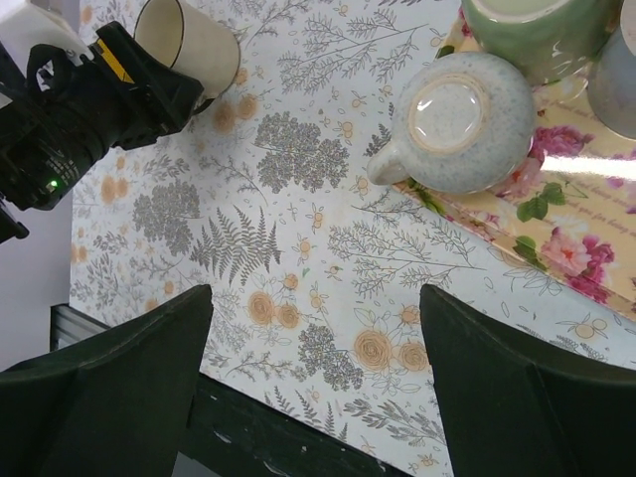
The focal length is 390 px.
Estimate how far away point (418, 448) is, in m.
0.363
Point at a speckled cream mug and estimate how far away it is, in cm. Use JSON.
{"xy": [464, 114], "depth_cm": 24.2}
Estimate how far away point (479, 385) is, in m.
0.094
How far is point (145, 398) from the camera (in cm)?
9.3
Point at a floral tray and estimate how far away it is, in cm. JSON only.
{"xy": [561, 216], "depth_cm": 29.0}
